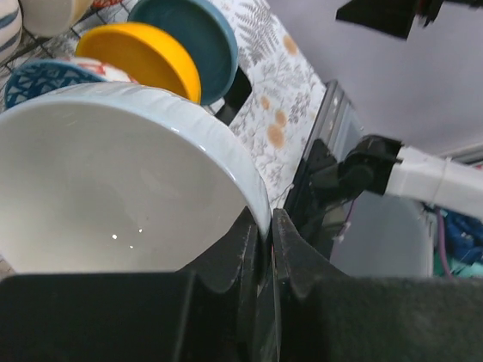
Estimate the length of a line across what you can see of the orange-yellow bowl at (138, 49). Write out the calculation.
Real size: about 8.8 cm
Opposite edges: (91, 30), (198, 77)
Size in the image = sqrt((198 - 91)^2 + (77 - 30)^2) = 117 px
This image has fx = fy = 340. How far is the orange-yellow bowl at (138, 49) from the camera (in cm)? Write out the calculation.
Depth = focal length * real size / size in the image = 340 * 8.8 / 117 = 25.6 cm
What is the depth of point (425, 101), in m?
0.712
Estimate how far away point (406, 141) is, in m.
0.799
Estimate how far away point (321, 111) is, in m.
0.668
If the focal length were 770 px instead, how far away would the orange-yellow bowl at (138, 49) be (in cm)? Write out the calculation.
Depth = focal length * real size / size in the image = 770 * 8.8 / 117 = 57.9 cm
